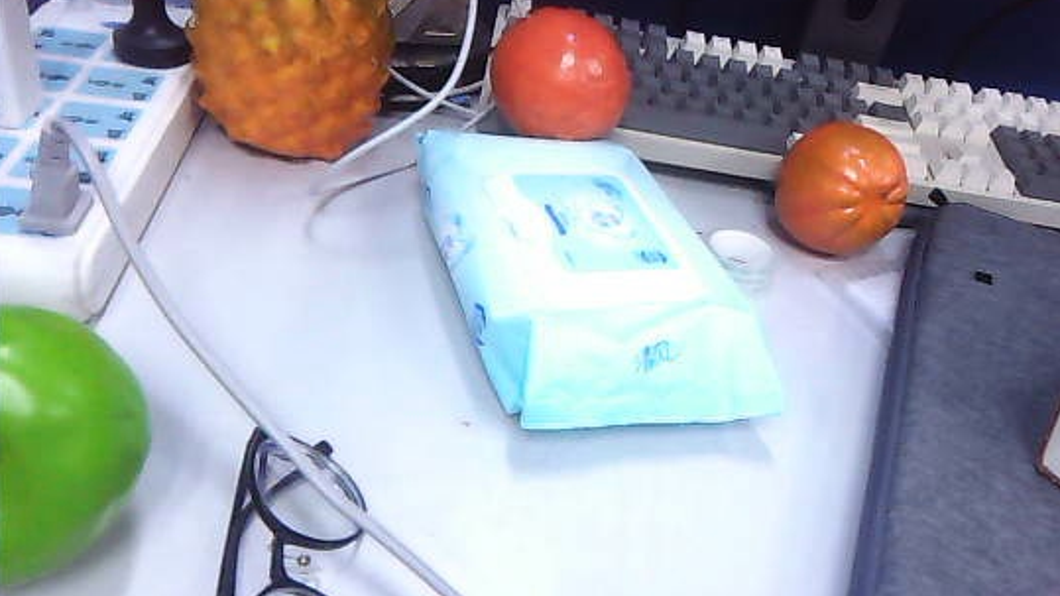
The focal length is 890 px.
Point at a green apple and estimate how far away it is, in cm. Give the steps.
Location: (56, 437)
Edge pixels: (72, 319), (72, 559)
Span in the image = 559 - 319 = 240 px
True span ≈ 7.0 cm
Depth = focal length × true span / span in the image = 890 × 7.0 / 240 = 26.0 cm
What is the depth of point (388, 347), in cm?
38.9
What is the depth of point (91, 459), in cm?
25.0
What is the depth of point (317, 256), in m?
0.43
